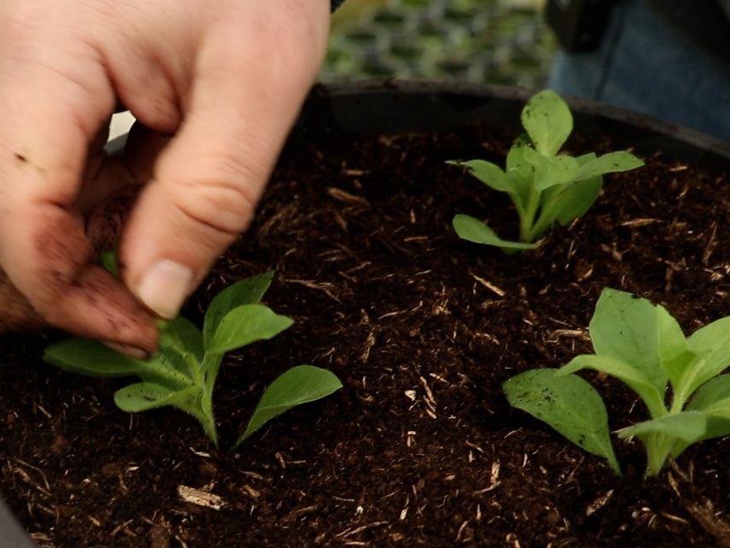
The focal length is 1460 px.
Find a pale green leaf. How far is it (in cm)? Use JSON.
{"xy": [564, 409], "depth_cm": 35.1}
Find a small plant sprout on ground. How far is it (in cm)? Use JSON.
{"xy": [202, 360], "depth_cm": 37.1}
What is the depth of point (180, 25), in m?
0.329
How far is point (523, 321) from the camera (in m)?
0.393
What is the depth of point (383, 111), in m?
0.457
